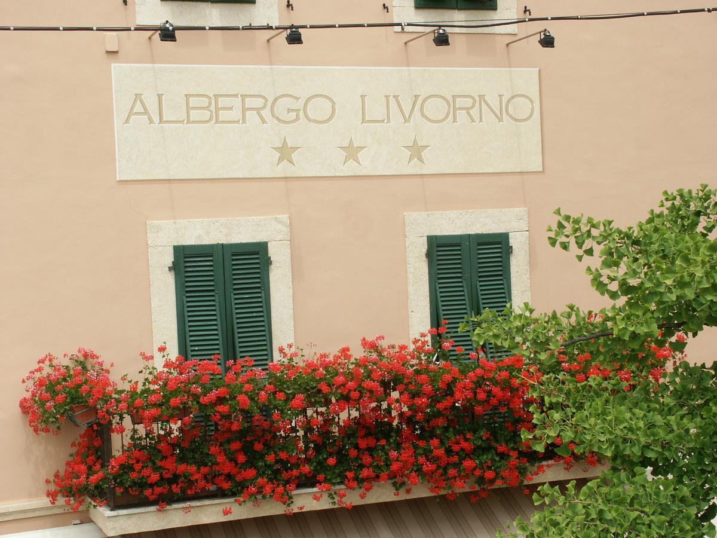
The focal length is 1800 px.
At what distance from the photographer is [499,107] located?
16937 mm

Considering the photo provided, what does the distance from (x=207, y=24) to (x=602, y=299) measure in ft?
16.2

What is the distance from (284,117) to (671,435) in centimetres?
822

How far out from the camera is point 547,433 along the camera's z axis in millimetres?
8555

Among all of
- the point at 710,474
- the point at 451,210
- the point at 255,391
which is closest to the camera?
the point at 710,474

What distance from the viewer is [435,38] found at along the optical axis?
15195 millimetres

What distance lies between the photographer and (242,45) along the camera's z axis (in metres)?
15.6

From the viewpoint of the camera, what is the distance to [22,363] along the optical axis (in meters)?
14.6

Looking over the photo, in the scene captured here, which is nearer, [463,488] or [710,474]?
[710,474]

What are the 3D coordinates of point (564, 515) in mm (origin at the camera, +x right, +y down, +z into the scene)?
(925, 1108, 8094)

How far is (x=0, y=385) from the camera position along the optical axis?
14.5m

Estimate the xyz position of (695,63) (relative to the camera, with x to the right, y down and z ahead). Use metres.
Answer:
(3.35, -2.04, 17.92)

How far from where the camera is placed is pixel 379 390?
46.7 feet

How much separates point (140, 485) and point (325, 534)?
2.03 metres

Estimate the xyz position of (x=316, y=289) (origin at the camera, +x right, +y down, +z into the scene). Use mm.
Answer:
(-375, 184, 16047)

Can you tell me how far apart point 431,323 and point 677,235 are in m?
8.47

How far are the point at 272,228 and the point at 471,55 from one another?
2.64m

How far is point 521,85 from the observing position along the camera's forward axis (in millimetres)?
17031

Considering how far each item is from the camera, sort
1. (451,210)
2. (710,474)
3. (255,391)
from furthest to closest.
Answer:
(451,210) → (255,391) → (710,474)

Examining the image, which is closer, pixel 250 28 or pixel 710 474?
pixel 710 474

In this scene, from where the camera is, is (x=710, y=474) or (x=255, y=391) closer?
(x=710, y=474)

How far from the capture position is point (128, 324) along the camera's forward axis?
15.1m

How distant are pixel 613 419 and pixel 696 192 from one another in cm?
146
